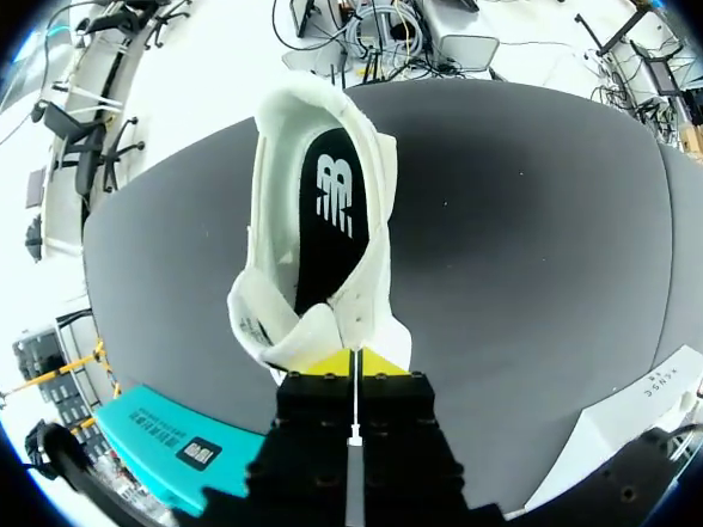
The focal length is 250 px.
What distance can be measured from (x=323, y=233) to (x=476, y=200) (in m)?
0.132

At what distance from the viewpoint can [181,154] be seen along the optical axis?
25.5cm

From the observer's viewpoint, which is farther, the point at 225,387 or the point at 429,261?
the point at 225,387

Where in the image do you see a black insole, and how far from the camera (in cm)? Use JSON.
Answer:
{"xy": [329, 218], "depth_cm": 17.7}

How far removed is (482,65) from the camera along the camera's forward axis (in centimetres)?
63.8

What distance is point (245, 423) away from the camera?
0.932 ft

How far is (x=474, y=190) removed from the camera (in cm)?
19.2

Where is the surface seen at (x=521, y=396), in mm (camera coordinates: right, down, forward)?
(187, 147, 202)

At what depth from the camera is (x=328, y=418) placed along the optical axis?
70 millimetres

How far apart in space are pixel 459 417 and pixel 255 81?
4.908 ft

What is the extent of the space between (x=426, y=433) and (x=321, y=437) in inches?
1.26

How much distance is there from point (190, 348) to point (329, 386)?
311mm

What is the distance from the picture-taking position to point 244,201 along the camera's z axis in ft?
0.786

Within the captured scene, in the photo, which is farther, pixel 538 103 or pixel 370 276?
pixel 538 103

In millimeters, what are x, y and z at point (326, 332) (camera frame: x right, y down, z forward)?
(-11, 31, 109)

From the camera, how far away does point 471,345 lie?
0.209 m

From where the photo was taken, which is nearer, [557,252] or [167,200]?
[557,252]

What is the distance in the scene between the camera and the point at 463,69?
26.59 inches
